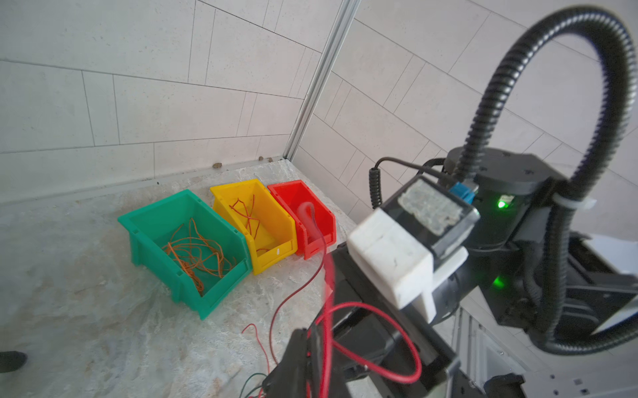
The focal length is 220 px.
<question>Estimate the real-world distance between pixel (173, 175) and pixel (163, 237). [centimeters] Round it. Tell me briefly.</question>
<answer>As the crow flies, pixel (173, 175) to pixel (163, 237) is 18 cm.</answer>
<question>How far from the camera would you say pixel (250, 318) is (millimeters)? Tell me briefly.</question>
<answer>The camera is separated from pixel (250, 318) by 378 mm.</answer>
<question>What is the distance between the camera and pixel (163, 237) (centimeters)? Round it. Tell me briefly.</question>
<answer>Pixel (163, 237) lies at roughly 40 cm from the camera.</answer>
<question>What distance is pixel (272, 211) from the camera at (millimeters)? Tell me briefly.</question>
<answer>The distance from the camera to pixel (272, 211) is 492 mm.</answer>
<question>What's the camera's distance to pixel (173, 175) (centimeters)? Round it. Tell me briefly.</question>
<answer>Pixel (173, 175) appears at a camera distance of 52 cm.</answer>
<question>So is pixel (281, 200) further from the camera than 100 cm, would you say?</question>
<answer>No.</answer>
